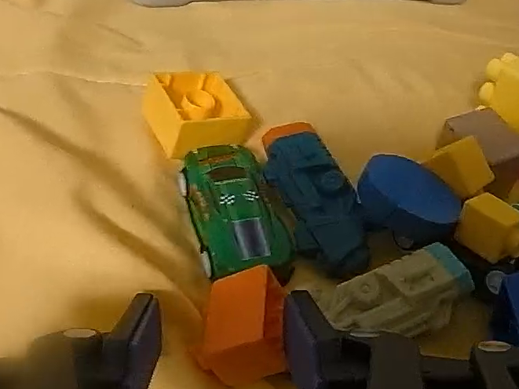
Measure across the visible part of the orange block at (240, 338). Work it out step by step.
Actual size ≈ 3.3 cm
Edge pixels: (239, 272), (242, 385)
Apparent size = √((242 - 239)² + (385 - 272)²) = 113 px
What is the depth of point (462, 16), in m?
0.35
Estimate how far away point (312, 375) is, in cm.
10.2
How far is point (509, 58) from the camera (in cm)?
23.4
